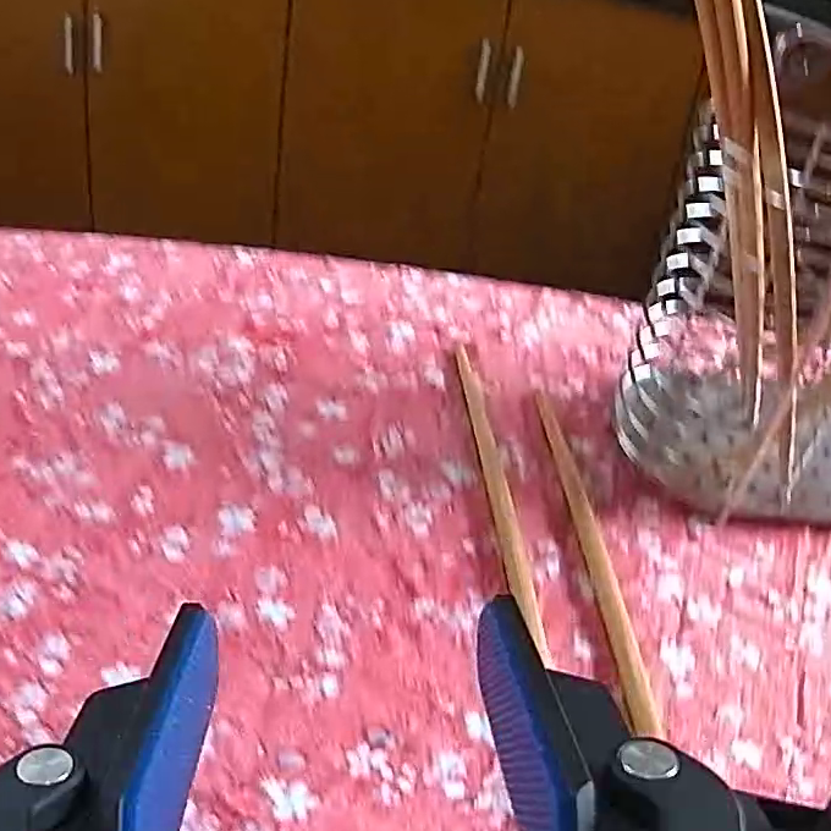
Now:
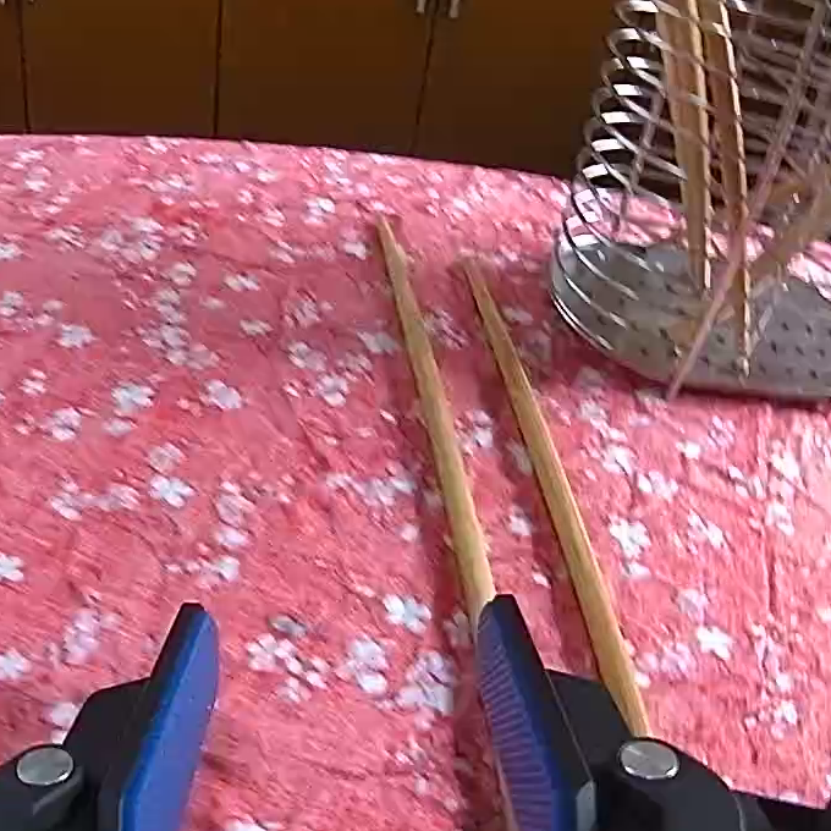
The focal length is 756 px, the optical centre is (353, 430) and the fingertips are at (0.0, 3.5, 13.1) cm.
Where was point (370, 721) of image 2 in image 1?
[451, 822]
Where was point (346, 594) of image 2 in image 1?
[432, 711]
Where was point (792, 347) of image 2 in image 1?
out of view
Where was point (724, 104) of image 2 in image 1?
[785, 277]
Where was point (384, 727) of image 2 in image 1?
[463, 827]
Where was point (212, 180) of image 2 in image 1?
[298, 298]
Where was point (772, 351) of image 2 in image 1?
[814, 477]
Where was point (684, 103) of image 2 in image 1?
[745, 264]
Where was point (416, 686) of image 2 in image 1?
[490, 792]
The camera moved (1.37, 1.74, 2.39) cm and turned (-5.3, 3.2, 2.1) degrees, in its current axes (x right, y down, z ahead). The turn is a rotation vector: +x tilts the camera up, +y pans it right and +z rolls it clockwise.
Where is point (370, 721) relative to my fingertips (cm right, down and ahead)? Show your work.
In image 1: (451, 822)
Lens distortion: too large to triangulate
Depth by eye ≈ 14.8 cm
Right of the camera ≈ 0.4 cm
Down from the camera ≈ 6.0 cm
From the fingertips = (right, down, depth) − fingertips = (0.4, 6.0, 14.8) − (0.0, 3.5, 13.1) = (0.4, 2.5, 1.7) cm
Between the fingers? no
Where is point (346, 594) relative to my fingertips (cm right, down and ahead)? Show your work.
In image 1: (432, 711)
Lens distortion: too large to triangulate
Depth by eye ≈ 17.0 cm
Right of the camera = (x − centre x) × depth / focal length = (346 − 353) × 17.0 / 756 = -0.2 cm
Down from the camera = (y − centre y) × depth / focal length = (594 − 430) × 17.0 / 756 = 3.7 cm
From the fingertips = (right, down, depth) − fingertips = (-0.2, 3.7, 17.0) − (0.0, 3.5, 13.1) = (-0.2, 0.2, 3.9) cm
Between the fingers? no
